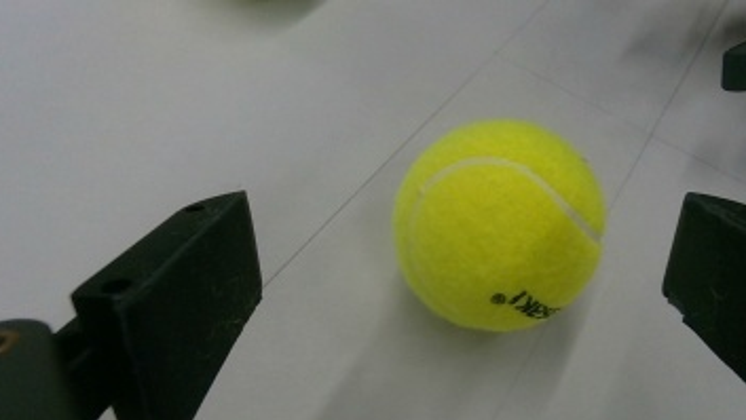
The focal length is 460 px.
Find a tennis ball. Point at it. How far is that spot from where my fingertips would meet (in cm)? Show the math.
Where the fingertips would meet: pixel (453, 233), depth: about 10.8 cm
Tennis ball: pixel (499, 212), depth: about 11.9 cm
Ahead = object depth - fingertip depth = 11.9 - 10.8 = 1.1 cm
Right of the fingertips: about 1.3 cm
Down from the fingertips: about -0.6 cm
Total distance = sqrt(ahead^2 + right^2 + down^2) = sqrt(1.1^2 + 1.3^2 + (-0.6)^2) = 1.8 cm
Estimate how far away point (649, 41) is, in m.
0.273
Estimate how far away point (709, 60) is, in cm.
27.0
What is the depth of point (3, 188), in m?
0.173
